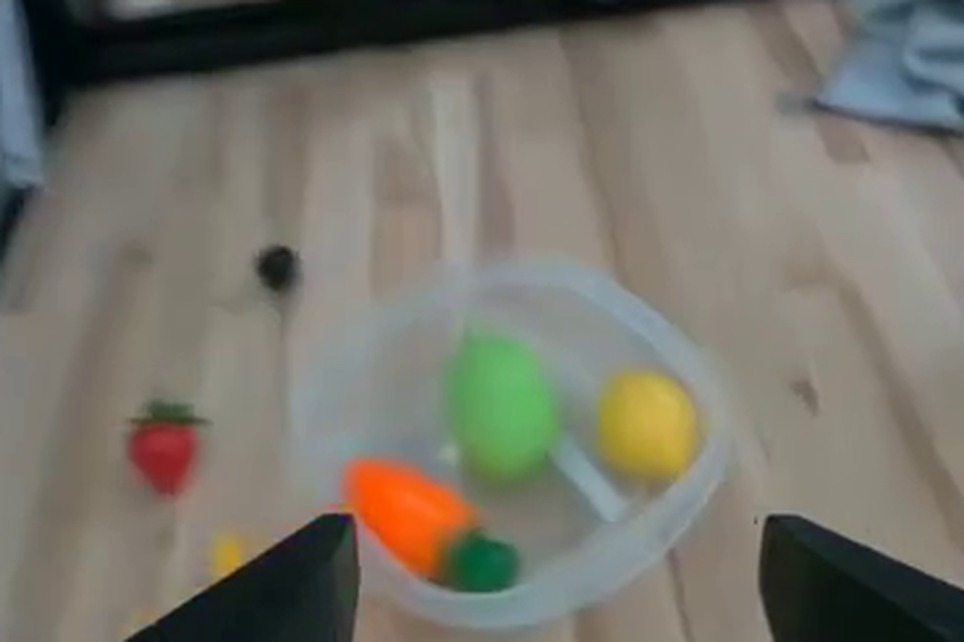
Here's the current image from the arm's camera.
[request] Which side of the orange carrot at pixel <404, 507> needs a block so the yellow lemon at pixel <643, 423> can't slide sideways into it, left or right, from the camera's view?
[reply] Right
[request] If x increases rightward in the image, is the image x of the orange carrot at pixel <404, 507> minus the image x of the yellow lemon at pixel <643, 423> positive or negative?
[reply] Negative
